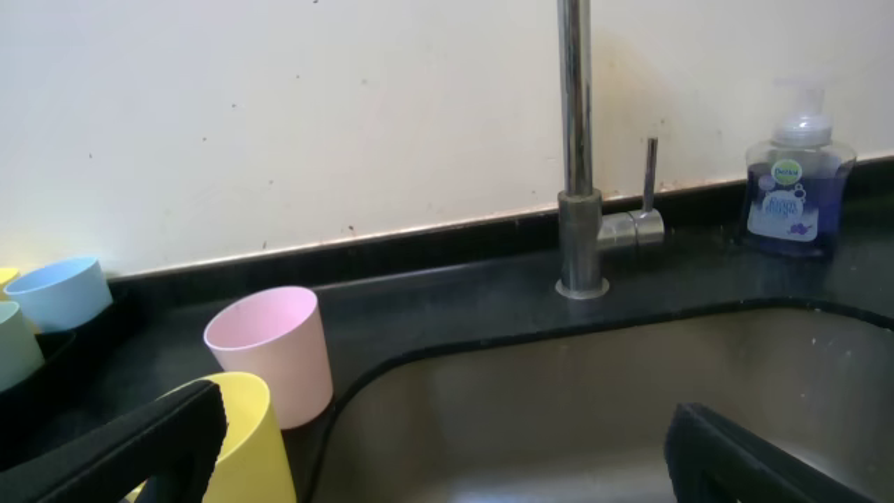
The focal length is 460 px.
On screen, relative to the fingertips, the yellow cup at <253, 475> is lower.
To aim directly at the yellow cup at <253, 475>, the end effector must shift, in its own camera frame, down.
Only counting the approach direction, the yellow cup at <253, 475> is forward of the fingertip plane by 6.7cm.
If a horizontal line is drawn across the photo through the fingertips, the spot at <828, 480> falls below it.
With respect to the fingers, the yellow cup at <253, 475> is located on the left.
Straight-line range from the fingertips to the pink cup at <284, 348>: 23.2cm.
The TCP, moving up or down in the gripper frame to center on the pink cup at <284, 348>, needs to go 12.0cm down.
